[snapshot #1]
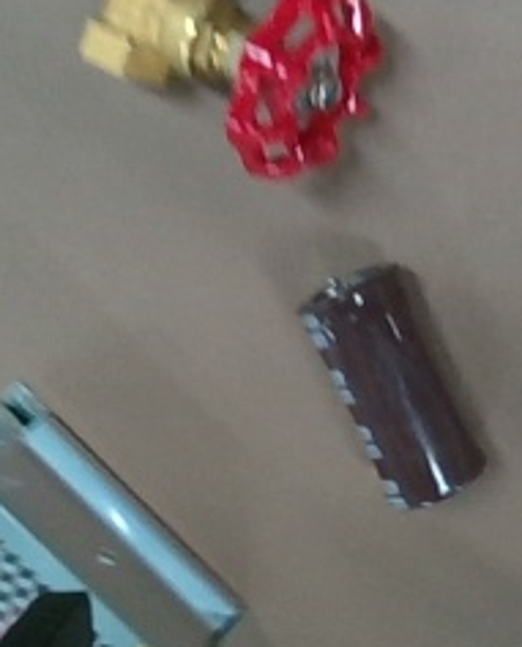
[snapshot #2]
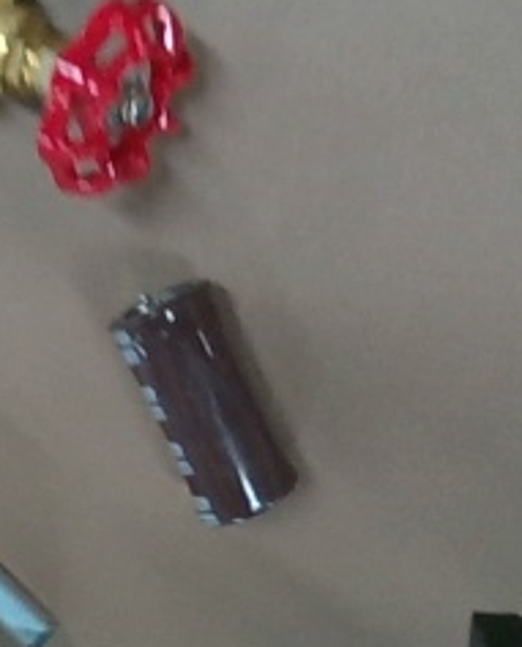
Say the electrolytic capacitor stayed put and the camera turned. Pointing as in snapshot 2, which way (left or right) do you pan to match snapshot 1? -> left
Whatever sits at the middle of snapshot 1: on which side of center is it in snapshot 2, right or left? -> left
